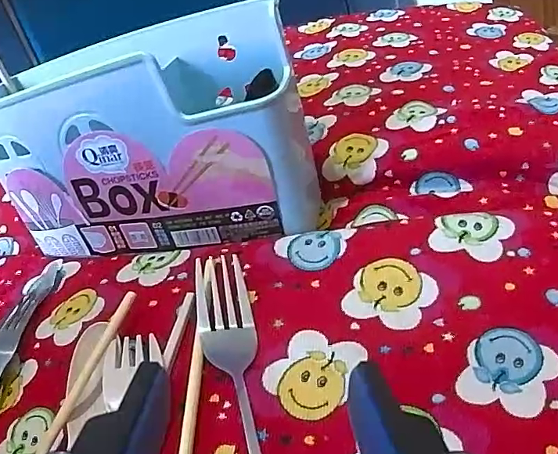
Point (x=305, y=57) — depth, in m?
0.415
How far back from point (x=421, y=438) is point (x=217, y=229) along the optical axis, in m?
0.165
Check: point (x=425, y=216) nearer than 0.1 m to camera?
No
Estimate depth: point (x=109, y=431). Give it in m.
0.085
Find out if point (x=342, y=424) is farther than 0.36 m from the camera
No
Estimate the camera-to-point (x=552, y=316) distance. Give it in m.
0.164
